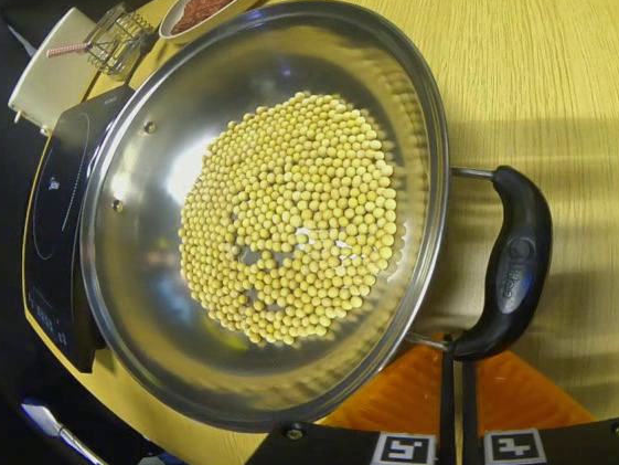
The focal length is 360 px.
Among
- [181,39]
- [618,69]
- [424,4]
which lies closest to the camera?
[618,69]

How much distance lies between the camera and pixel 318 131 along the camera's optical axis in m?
0.224

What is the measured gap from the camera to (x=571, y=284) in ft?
0.458

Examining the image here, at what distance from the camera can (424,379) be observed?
10.6 centimetres

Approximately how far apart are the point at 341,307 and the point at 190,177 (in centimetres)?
17.2

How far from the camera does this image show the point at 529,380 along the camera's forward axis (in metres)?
0.090

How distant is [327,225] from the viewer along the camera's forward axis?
0.678 ft

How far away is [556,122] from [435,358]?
16.5 cm

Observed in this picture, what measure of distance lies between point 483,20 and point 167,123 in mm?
270

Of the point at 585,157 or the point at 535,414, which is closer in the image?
the point at 535,414

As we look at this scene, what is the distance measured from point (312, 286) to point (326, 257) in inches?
0.80

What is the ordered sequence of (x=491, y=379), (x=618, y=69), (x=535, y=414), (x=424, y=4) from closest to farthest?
(x=535, y=414)
(x=491, y=379)
(x=618, y=69)
(x=424, y=4)

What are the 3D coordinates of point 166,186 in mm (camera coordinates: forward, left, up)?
(281, 124, 38)

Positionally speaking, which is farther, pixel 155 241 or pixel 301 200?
pixel 155 241

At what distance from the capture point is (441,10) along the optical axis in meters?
0.220

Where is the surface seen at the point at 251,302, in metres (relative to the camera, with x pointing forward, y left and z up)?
(0.224, 0.040, -0.050)

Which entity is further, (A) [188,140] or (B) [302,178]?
(A) [188,140]

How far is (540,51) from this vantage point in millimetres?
171

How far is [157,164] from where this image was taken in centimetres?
27.9

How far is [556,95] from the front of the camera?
16.1 centimetres

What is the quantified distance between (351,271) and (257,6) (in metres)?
0.376

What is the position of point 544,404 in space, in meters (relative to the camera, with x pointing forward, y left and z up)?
(0.076, -0.061, -0.061)

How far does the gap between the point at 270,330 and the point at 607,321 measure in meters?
0.188
